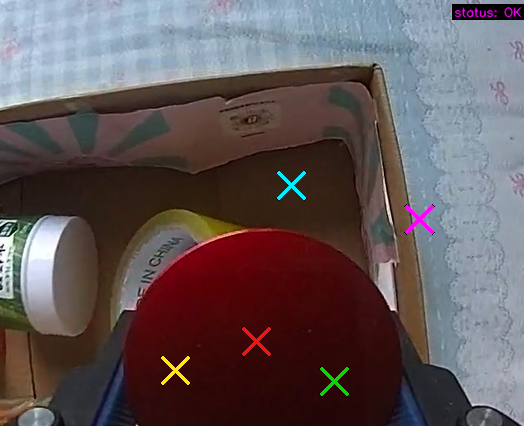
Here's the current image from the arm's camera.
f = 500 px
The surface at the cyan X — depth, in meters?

0.293

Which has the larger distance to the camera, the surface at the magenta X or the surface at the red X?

surface at the magenta X

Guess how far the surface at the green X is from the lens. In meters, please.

0.086

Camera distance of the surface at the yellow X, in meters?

0.086

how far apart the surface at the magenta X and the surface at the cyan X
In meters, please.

0.080

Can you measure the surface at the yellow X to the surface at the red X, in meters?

0.016

